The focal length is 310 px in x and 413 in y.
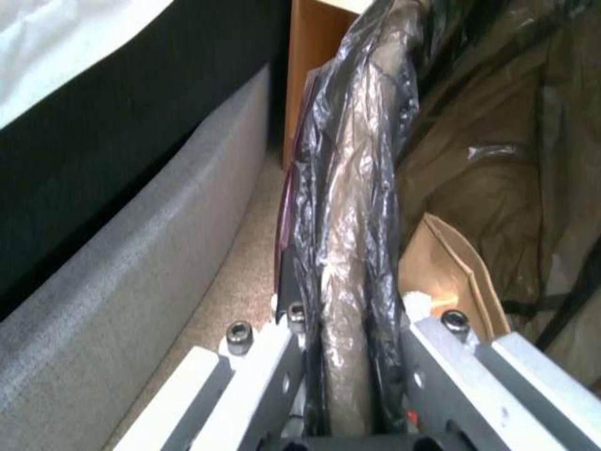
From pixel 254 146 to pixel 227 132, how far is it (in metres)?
0.13

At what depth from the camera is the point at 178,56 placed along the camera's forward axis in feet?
1.13

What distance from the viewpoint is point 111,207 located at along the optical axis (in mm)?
325

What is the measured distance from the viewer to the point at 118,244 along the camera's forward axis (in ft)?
1.03

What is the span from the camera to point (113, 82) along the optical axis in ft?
0.90

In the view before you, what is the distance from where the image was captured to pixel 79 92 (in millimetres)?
245

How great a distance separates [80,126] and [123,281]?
0.12m

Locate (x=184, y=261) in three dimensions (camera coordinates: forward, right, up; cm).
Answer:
(41.3, -15.5, -3.5)

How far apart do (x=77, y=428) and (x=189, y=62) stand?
1.078 feet

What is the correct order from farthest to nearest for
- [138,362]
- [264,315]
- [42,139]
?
1. [264,315]
2. [138,362]
3. [42,139]

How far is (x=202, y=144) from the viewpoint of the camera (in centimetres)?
42.8

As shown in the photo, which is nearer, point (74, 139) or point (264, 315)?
point (74, 139)

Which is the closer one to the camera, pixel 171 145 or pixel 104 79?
pixel 104 79

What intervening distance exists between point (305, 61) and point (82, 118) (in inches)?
16.75

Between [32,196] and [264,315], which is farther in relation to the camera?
[264,315]

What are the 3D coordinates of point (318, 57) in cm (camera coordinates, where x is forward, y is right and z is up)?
(61.9, 3.9, 25.8)

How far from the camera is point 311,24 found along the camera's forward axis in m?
0.56

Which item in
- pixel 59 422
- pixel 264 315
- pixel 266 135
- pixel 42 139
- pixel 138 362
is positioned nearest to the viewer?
pixel 42 139

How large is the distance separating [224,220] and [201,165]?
0.367 ft

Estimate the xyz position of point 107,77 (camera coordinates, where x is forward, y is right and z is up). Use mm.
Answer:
(266, -169, 99)

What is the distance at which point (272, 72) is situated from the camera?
61.5cm

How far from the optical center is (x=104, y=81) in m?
0.27

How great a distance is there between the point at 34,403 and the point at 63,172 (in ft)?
0.50
